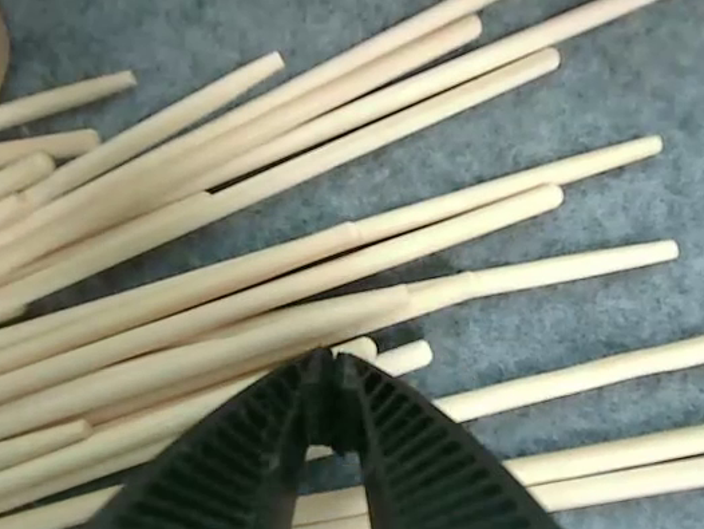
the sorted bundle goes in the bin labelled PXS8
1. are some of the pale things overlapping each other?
yes, several of them are lying across or on top of one another.
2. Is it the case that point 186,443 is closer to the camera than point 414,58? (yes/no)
Yes
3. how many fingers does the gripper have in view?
two fingers
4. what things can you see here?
there are lots of pale wooden sticks on a grey surface, with a black ribbed gripper at the bottom.
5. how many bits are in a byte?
eight bits
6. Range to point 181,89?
Depth: 146mm.
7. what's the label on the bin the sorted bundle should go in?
the sorted bundle goes in the bin labelled PXS8.
